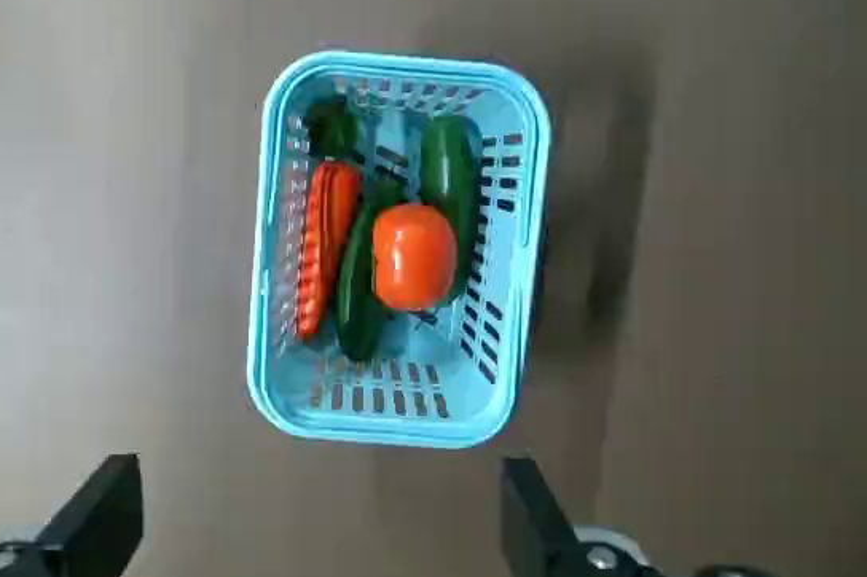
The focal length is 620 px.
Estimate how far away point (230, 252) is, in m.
0.587
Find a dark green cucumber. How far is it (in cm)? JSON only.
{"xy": [362, 316], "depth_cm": 54.9}
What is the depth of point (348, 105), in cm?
54.8
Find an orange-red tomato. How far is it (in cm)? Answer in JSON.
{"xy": [415, 239], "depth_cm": 48.1}
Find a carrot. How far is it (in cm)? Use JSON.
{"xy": [333, 196], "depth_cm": 53.7}
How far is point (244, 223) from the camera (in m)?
0.583
